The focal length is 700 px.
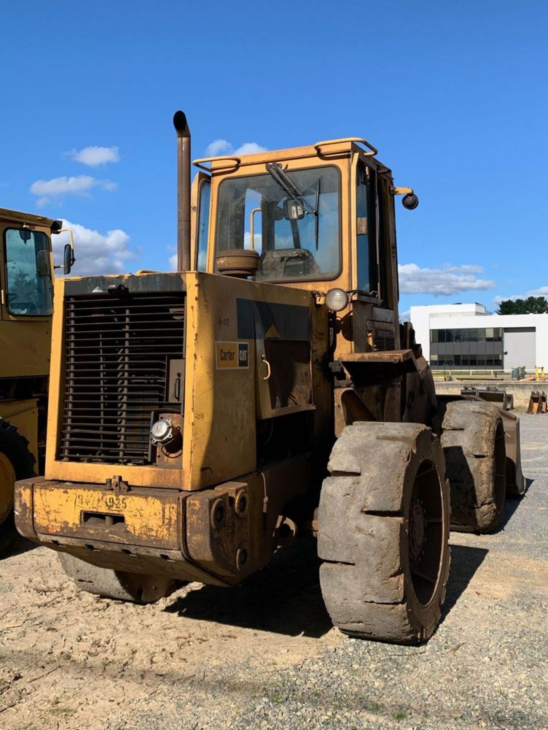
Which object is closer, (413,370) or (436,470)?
(436,470)

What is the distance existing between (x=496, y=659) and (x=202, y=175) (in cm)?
416

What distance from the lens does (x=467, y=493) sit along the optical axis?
6.75 metres

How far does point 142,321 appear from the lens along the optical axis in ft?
12.8

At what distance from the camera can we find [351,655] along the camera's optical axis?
407 centimetres

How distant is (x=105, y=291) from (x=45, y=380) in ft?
14.5

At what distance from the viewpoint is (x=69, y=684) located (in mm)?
3861

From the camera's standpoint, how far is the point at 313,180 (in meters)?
5.35

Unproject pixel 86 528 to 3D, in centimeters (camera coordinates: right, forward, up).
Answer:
(-101, 379, -88)

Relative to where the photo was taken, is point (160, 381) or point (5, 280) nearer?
point (160, 381)

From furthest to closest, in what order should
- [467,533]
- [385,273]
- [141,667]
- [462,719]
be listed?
[467,533], [385,273], [141,667], [462,719]

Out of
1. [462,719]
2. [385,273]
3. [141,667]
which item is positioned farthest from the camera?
[385,273]

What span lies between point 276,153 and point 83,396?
2599 millimetres

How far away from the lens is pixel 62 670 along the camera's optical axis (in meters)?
4.05

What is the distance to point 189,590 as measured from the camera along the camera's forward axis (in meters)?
5.39

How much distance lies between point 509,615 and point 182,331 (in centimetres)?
297

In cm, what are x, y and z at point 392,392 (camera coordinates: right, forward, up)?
(101, 599, -23)

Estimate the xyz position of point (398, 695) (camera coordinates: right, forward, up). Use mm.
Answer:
(641, 3619, -1701)

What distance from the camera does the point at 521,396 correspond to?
25.6m

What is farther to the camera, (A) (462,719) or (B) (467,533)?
(B) (467,533)

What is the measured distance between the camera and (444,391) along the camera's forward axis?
2730 cm

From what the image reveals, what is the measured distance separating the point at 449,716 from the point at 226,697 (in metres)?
1.12

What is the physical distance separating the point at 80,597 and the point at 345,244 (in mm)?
3316
